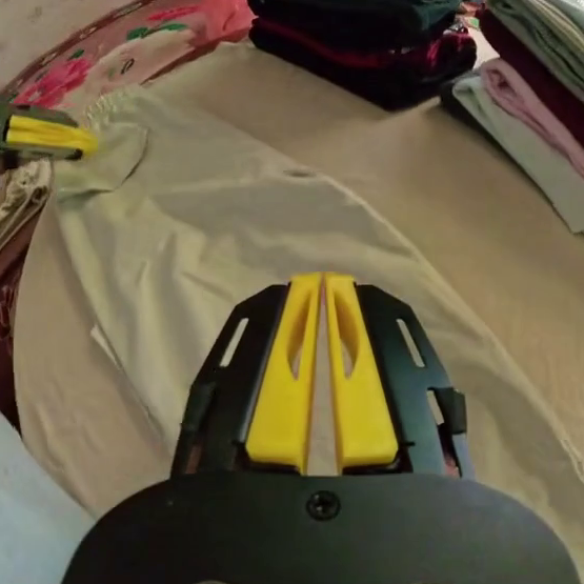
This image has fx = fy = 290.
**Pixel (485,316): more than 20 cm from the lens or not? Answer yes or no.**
yes

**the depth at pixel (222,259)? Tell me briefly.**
It's 28.3 cm away.

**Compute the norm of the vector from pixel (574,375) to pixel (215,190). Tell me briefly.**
Looks like 45.2 cm.

